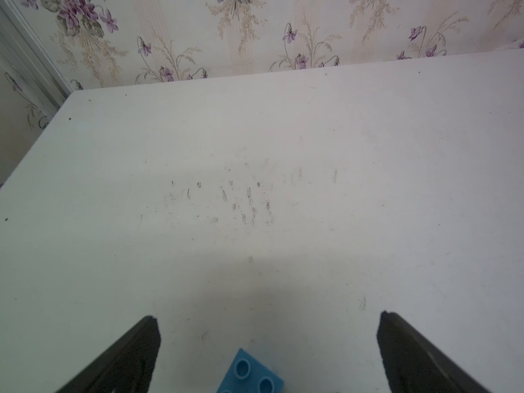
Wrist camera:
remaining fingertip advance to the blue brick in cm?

0.8

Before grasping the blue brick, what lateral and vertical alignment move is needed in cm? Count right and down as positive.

[-1.3, +5.9]

